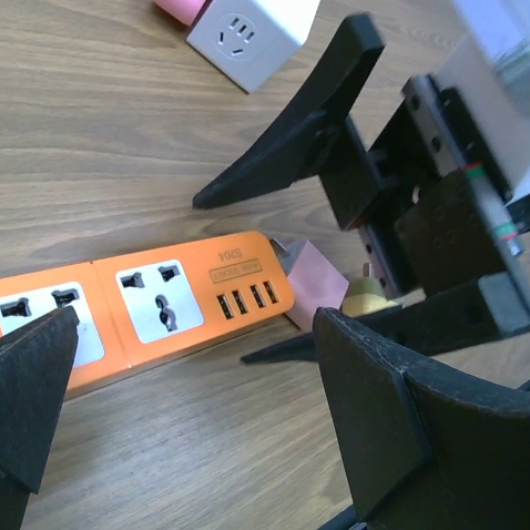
Projected onto the approach axis, the distance from the fingertips to the white adapter near column 247, row 37 comes to 20.7 cm.
The lateral offset of the white adapter near column 247, row 37 from the gripper fingertips is 2.9 cm right.
